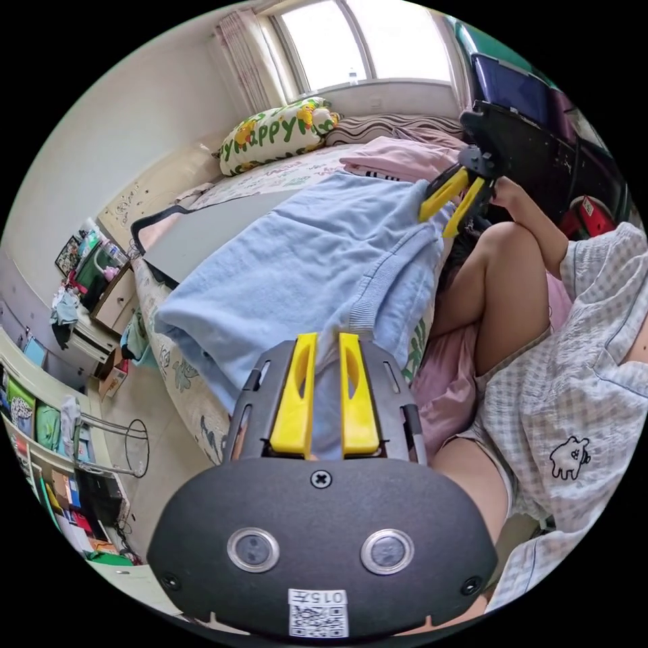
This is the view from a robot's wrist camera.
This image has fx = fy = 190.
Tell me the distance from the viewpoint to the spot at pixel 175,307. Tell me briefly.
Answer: 20.1 centimetres or so.
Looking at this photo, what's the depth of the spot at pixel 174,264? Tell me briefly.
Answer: Close to 48.4 centimetres.
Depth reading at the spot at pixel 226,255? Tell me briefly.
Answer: Approximately 25.3 centimetres.
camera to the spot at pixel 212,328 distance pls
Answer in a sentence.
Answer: The camera is 19.0 centimetres from the spot at pixel 212,328.
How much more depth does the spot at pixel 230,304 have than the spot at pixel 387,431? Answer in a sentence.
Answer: I'd say 15.0 centimetres.
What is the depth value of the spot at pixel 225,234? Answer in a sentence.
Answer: I'd say 44.7 centimetres.
